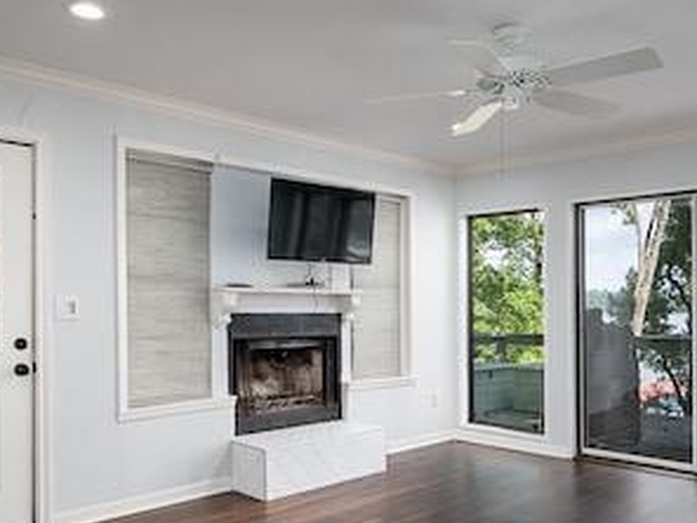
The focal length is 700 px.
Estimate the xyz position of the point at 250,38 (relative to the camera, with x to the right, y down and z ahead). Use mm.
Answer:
(-462, -1077, 3508)

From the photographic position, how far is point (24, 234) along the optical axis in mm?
4051

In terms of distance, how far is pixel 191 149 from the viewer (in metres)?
4.74

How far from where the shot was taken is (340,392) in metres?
5.66

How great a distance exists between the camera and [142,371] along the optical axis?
4.54 metres

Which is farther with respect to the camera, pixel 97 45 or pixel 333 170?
pixel 333 170

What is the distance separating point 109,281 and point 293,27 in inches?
77.4

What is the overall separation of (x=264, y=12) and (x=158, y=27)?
1.82ft

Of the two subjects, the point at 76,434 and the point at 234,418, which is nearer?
the point at 76,434

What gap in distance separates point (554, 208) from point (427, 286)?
1.32 m

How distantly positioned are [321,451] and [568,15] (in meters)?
3.24

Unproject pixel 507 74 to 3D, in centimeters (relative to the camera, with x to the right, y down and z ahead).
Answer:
(73, -84, 316)

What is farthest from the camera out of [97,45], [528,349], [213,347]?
[528,349]

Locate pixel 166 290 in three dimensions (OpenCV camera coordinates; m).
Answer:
(-1.19, 0.21, 4.71)

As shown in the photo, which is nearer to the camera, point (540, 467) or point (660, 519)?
point (660, 519)

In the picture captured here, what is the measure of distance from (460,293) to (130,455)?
3.39m

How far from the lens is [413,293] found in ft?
20.3

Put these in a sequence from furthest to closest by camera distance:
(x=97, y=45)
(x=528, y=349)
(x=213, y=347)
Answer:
1. (x=528, y=349)
2. (x=213, y=347)
3. (x=97, y=45)

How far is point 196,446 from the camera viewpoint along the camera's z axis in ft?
15.4

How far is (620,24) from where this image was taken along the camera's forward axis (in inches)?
125

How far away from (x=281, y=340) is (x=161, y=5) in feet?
9.20

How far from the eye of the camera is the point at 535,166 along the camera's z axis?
19.8 ft

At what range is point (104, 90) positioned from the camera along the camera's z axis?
4.31 meters
